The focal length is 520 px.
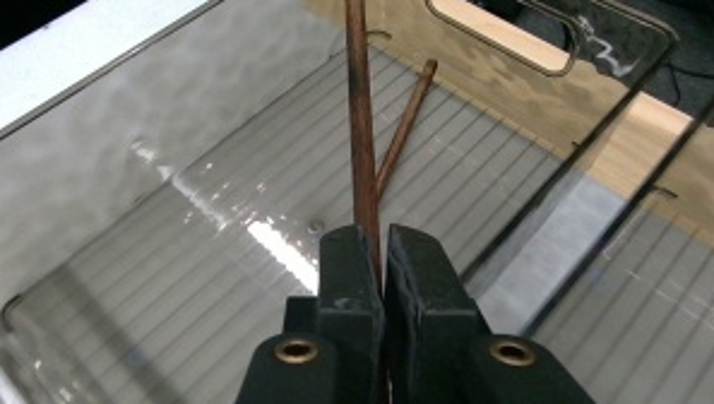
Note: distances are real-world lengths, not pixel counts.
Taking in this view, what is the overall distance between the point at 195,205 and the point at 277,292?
6.2cm

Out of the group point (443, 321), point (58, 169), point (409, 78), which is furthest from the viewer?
point (409, 78)

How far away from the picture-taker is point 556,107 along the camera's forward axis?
267mm

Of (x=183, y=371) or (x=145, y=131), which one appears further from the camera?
(x=145, y=131)

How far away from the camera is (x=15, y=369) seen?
18.3cm

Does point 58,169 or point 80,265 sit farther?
point 80,265

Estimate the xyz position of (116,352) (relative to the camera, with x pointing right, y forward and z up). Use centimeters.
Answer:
(-10.1, 20.9, -6.3)

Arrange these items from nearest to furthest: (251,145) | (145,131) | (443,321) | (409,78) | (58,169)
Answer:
(443,321)
(58,169)
(145,131)
(251,145)
(409,78)

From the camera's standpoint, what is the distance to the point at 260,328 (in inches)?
8.49

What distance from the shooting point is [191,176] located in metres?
0.258

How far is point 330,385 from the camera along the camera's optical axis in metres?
0.061

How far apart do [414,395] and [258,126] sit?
222 mm

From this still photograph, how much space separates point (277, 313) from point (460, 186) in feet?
0.350

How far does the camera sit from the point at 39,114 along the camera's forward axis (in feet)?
0.605

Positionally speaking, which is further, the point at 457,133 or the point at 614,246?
the point at 457,133

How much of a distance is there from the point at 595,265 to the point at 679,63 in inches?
49.75

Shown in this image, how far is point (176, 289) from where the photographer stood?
225mm

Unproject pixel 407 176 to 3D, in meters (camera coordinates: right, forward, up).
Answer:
(0.024, 0.260, 0.012)

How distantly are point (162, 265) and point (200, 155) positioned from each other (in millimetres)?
63

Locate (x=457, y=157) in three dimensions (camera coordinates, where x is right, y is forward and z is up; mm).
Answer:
(50, 267, 22)

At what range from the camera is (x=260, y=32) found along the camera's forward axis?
0.252 meters

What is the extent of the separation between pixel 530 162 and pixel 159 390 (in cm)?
20.1

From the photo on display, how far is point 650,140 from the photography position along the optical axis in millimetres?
275
